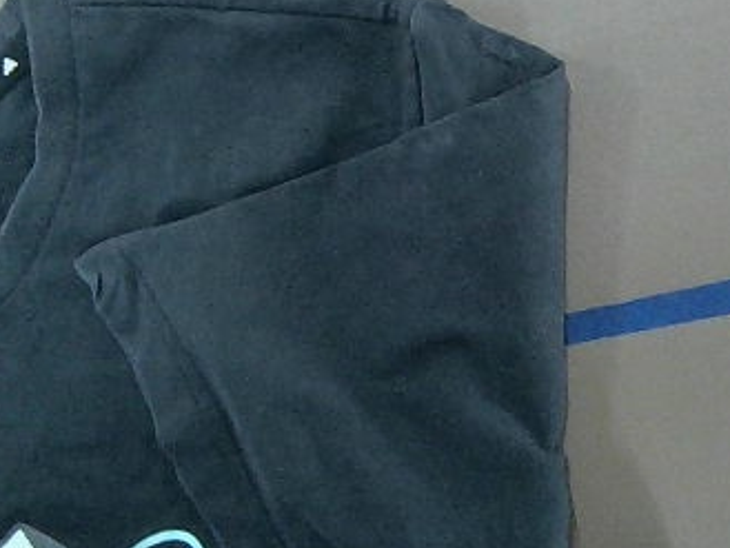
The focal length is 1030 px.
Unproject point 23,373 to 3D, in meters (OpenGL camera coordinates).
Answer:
(-0.123, -0.036, -0.384)

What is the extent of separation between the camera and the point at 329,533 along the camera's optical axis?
0.340m

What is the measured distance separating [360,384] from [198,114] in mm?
102

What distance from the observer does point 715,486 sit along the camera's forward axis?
0.297m

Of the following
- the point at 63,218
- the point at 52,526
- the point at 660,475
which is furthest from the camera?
the point at 52,526

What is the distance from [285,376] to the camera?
330 millimetres

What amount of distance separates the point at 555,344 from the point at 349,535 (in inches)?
3.76

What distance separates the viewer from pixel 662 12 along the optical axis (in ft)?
0.917

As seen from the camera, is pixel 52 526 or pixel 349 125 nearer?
pixel 349 125

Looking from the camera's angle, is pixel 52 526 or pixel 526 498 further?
pixel 52 526

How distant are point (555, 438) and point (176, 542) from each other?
0.146m

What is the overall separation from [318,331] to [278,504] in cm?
6.2

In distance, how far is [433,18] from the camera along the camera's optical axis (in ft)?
0.973

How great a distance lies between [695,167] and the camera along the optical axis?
28.4 centimetres

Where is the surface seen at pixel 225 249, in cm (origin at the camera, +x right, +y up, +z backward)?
(-4.4, 0.8, -33.0)

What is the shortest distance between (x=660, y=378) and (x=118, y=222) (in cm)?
18.4

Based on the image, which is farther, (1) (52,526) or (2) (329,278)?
(1) (52,526)

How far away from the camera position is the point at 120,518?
1.237 feet

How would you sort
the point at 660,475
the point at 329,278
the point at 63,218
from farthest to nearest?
the point at 63,218, the point at 329,278, the point at 660,475

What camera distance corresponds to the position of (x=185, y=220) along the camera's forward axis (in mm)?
332

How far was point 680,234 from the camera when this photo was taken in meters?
0.289

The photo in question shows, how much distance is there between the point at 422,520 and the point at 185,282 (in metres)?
0.107

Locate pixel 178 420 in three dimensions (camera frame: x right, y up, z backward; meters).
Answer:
(-0.063, -0.049, -0.355)
